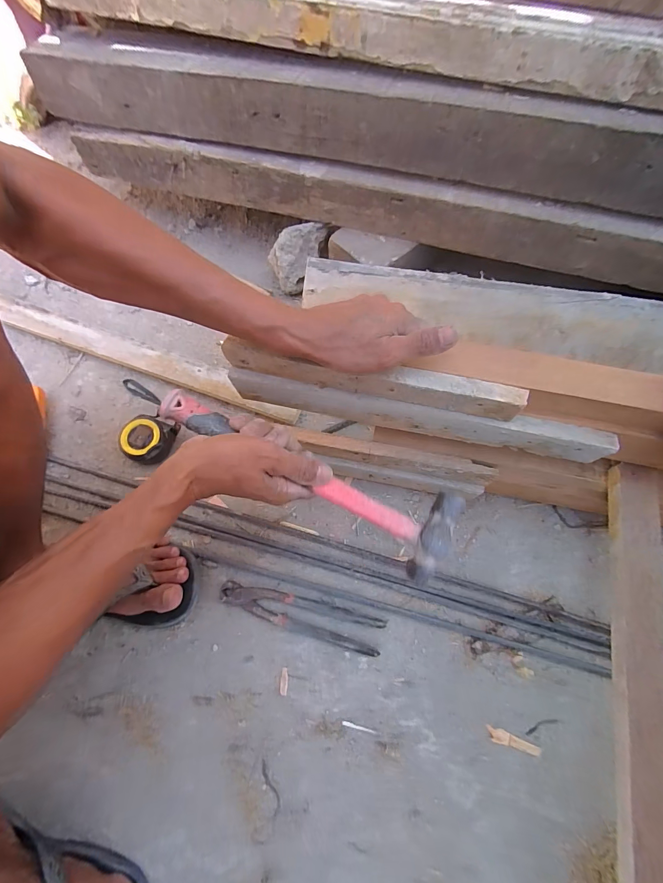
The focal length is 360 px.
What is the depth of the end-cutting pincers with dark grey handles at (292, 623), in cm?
49.1
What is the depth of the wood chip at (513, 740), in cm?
44.6
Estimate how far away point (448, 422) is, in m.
0.40
